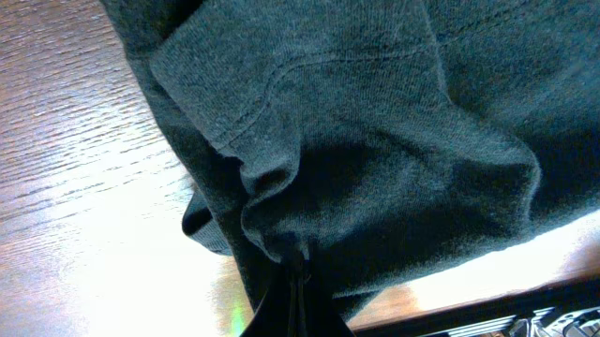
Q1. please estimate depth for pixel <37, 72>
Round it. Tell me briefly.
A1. Looking through the camera, pixel <37, 72> is about 11 cm away.

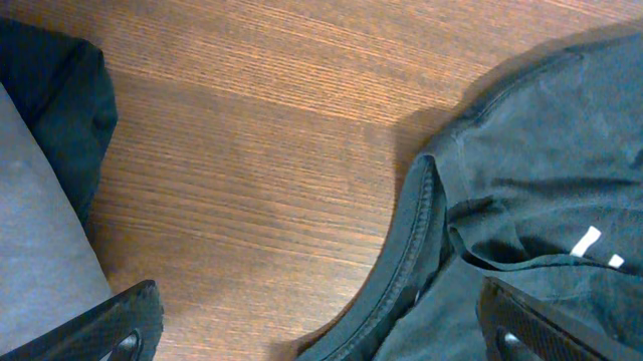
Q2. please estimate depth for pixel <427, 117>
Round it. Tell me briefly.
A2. Looking through the camera, pixel <427, 117> is about 24 cm away.

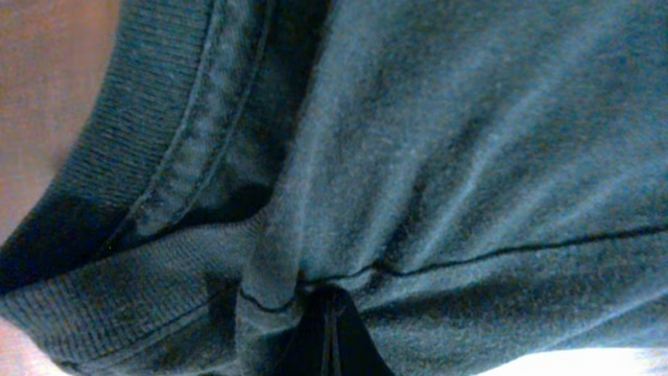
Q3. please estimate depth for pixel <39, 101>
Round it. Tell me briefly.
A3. Looking through the camera, pixel <39, 101> is about 7 cm away.

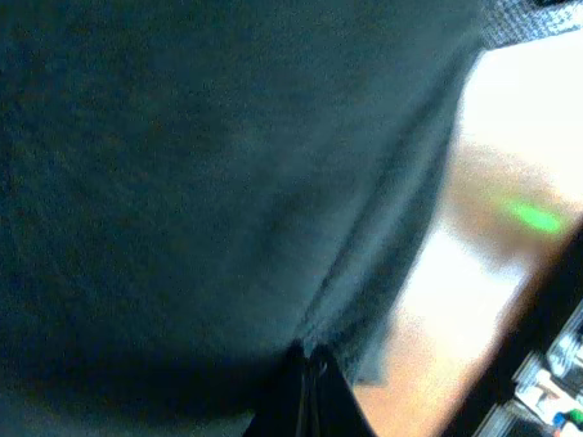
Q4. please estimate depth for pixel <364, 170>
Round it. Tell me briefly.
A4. Looking through the camera, pixel <364, 170> is about 12 cm away.

